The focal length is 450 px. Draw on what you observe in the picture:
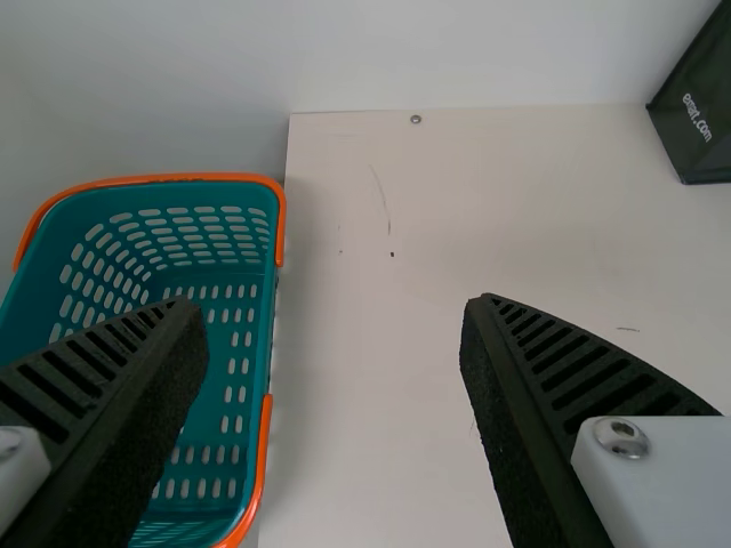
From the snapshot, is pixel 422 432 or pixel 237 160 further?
pixel 237 160

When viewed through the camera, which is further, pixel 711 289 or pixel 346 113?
pixel 346 113

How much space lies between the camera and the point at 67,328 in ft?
1.584

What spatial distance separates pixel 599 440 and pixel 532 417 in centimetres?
1.4

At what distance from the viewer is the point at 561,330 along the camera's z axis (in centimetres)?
9.8

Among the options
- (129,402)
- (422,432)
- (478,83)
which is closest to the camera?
(129,402)

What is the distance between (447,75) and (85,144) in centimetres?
51.6

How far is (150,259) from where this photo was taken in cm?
61.0

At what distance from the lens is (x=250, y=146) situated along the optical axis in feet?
2.158

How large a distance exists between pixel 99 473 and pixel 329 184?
497 millimetres

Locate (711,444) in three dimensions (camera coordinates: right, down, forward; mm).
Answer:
(51, 26, 65)

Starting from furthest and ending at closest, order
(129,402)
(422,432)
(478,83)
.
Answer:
(478,83)
(422,432)
(129,402)

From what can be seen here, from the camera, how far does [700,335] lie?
17.45 inches

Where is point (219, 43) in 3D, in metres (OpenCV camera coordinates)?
(-0.169, -0.259, 0.513)

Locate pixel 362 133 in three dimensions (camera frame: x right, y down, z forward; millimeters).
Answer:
(-4, -176, 585)

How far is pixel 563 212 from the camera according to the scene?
518 mm

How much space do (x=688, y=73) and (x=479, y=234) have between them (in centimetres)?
31.4

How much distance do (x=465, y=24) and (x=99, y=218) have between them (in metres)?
0.481

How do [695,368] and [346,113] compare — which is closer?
[695,368]

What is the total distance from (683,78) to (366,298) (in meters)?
0.462

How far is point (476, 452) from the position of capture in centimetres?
39.9

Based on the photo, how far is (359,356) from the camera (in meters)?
0.445

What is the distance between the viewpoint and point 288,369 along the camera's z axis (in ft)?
1.447
